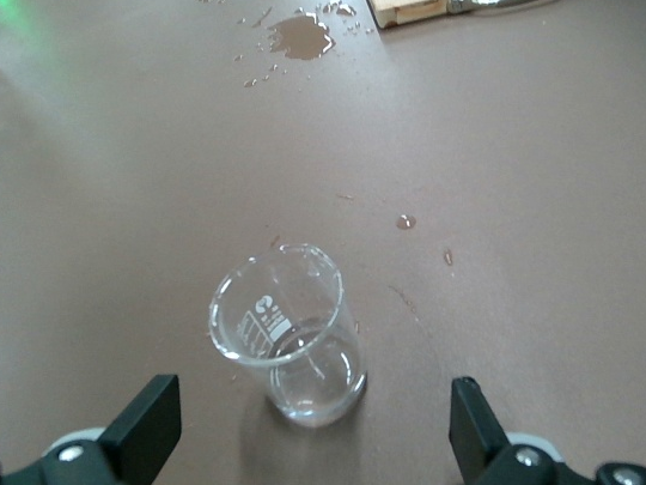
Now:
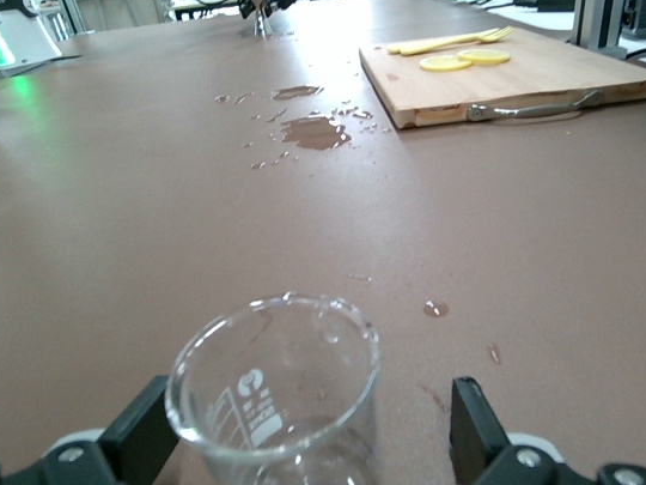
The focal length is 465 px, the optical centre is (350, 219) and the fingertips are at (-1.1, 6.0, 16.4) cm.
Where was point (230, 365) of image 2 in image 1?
[247, 298]
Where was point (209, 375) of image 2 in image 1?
[235, 307]
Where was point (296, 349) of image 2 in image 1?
[292, 280]
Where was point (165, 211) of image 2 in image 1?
[175, 140]
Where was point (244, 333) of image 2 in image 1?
[253, 277]
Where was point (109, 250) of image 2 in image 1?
[135, 184]
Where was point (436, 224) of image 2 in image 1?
[411, 138]
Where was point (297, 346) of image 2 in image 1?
[292, 278]
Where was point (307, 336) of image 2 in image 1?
[298, 272]
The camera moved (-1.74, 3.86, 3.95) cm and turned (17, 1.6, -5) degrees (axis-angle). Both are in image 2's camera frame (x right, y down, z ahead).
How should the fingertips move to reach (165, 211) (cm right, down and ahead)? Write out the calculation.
Same point in image 1: (175, 140)
Lens distortion: small
With the camera's turn undone = (175, 140) rotated by (-17, -1.6, 5) degrees = (163, 263)
Shift in y = 263 - 211 = 52 px
Pixels from centre = 263 - 219 = 44 px
Depth = (focal length * move down - pixels from centre * move ahead) / shift = (465 * 3.86 - 44 * 3.95) / 52 = (1794.9 - 173.8) / 52 = 1621.1 / 52 = 31.2 cm
Right of the camera = (x - centre x) * depth / focal length = (165 - 350) * 31.2 / 465 = -12.4 cm
Down from the camera = (y - centre y) * depth / focal length = (211 - 219) * 31.2 / 465 = -0.5 cm
Offset = (right, down, depth) - fingertips = (-12.4, -0.5, 31.2) - (-1.1, 6.0, 16.4) = (-11.3, -6.5, 14.8) cm
Between the fingers? no
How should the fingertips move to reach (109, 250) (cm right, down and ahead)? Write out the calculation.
Same point in image 1: (135, 184)
Lens distortion: small
With the camera's turn undone = (135, 184) rotated by (-17, -1.6, 5) degrees = (113, 304)
Shift in y = 304 - 250 = 54 px
Pixels from centre = 304 - 219 = 85 px
Depth = (focal length * move down - pixels from centre * move ahead) / shift = (465 * 3.86 - 85 * 3.95) / 54 = (1794.9 - 335.75) / 54 = 1459.15 / 54 = 27.0 cm
Right of the camera ≈ -14.2 cm
Down from the camera ≈ 1.9 cm
Offset = (right, down, depth) - fingertips = (-14.2, 1.9, 27.0) - (-1.1, 6.0, 16.4) = (-13.1, -4.1, 10.6) cm
Between the fingers? no
